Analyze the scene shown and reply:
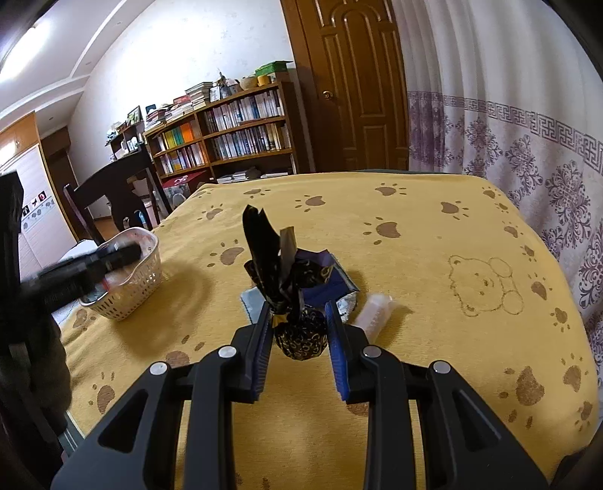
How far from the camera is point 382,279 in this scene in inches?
10.34

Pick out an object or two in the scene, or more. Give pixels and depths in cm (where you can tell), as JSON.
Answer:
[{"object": "dark sleeve", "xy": [26, 362]}, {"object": "foil-wrapped chocolate", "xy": [300, 334], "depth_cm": 10.7}]

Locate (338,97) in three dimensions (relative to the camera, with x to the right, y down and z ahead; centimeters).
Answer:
(28.1, -111.2, 143.5)

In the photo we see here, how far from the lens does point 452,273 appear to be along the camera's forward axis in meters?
0.240

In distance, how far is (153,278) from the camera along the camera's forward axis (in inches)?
11.69

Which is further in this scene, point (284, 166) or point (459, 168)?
point (284, 166)

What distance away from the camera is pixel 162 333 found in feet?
0.816

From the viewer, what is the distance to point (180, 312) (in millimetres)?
276

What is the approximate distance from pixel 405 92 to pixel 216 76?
1561 millimetres

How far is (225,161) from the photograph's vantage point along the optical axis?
1831 millimetres

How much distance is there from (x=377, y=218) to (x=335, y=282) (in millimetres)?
171

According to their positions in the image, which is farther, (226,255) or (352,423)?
(226,255)

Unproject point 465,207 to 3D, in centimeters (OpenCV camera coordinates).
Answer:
(30.2, -7.4, 34.0)

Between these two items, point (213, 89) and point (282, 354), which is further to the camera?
point (213, 89)

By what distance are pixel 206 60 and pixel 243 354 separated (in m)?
2.342

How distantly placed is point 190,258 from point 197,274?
0.051 meters

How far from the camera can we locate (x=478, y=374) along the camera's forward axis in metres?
0.140

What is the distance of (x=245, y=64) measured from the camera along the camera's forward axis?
1413 mm
